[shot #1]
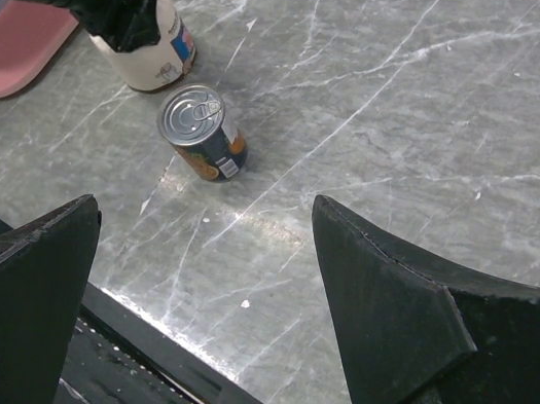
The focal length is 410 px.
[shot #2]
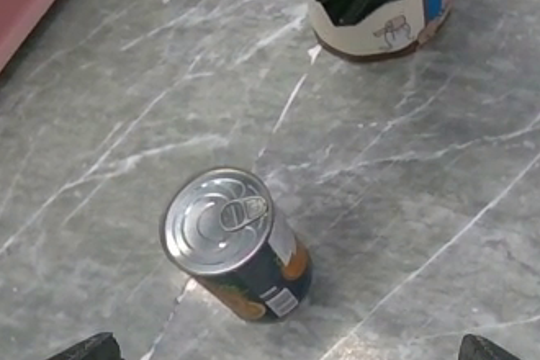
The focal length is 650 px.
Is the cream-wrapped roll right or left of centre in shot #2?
Right
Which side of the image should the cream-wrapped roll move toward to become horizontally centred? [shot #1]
Right
